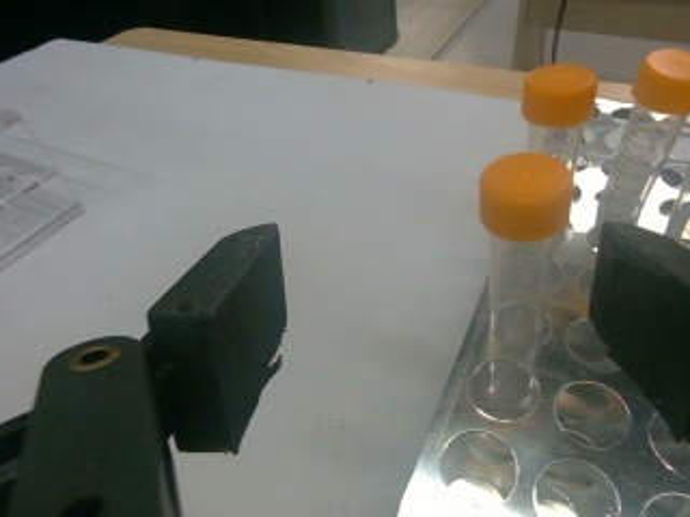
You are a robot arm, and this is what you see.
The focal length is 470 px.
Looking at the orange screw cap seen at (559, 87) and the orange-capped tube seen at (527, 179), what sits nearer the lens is the orange-capped tube.
